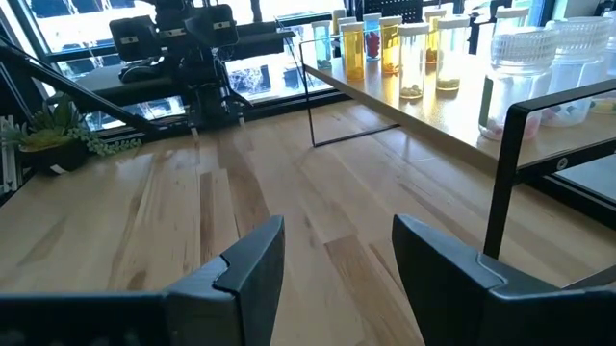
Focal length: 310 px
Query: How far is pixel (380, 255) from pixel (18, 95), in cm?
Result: 70.6 cm
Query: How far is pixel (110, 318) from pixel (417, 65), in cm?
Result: 29.0 cm
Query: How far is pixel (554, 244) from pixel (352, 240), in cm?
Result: 19.9 cm
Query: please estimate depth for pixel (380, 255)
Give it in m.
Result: 0.317 m
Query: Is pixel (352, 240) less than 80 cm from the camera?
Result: yep
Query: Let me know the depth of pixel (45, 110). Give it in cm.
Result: 57.9 cm
